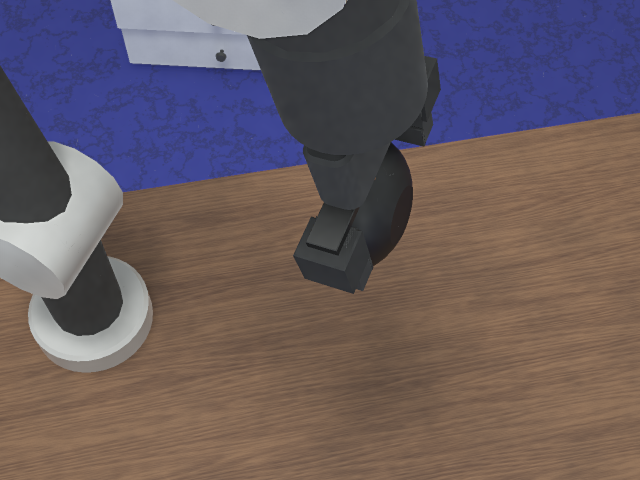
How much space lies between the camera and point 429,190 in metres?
0.964

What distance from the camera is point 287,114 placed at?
0.385m

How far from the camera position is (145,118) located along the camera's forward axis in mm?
2180

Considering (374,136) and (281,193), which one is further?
(281,193)

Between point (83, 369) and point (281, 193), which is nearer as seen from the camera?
point (83, 369)

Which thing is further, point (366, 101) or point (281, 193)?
point (281, 193)

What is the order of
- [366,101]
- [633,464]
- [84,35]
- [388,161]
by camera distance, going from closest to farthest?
[366,101] → [388,161] → [633,464] → [84,35]

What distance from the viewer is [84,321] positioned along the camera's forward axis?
31.64 inches

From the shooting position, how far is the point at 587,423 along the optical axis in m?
0.821

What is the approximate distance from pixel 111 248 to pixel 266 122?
4.248 ft

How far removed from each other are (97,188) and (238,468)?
291 millimetres

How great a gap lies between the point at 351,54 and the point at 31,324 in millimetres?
602

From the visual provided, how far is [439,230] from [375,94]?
0.588m

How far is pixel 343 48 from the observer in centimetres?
33.4

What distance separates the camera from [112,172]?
209.0cm

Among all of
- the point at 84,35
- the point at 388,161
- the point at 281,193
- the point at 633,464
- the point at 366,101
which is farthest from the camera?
the point at 84,35

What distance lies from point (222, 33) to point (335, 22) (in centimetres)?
186.5

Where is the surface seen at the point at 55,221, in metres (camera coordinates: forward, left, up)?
(0.674, 0.209, 0.015)

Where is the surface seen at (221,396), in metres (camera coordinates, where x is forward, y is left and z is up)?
(0.833, 0.096, -0.152)

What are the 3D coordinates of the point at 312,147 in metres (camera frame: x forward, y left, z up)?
(0.398, 0.003, 0.043)

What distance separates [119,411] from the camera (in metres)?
0.824

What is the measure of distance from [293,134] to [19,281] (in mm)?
406

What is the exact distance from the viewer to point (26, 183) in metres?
0.638
